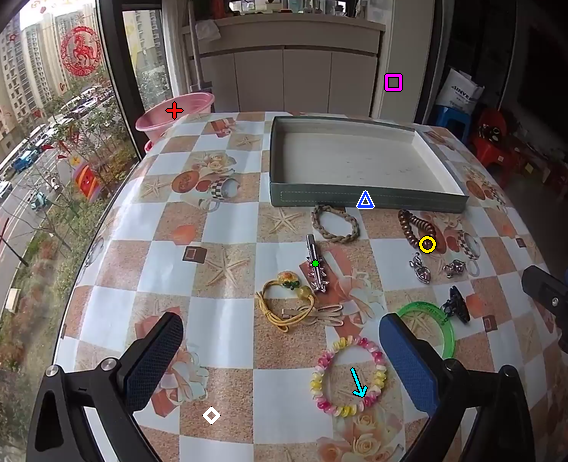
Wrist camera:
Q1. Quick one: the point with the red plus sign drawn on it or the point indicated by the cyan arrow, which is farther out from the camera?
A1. point with the red plus sign drawn on it

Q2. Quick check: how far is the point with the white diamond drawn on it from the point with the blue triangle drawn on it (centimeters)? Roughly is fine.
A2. 28

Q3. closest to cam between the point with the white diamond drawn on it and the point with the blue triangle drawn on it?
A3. point with the white diamond drawn on it

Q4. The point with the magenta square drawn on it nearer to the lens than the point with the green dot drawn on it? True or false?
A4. False

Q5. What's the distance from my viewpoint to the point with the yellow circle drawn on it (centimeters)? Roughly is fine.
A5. 24

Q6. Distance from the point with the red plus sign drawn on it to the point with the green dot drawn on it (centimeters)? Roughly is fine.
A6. 122

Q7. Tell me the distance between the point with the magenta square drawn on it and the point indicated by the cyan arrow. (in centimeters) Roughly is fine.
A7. 151

